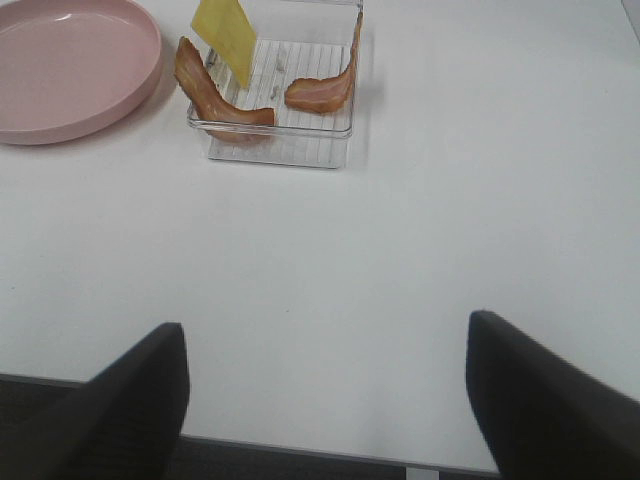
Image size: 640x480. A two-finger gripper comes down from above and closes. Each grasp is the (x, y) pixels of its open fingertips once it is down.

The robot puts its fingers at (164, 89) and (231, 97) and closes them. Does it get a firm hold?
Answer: Yes

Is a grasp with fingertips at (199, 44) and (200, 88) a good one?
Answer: No

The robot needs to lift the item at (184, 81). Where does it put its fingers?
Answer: [[241, 163], [250, 95]]

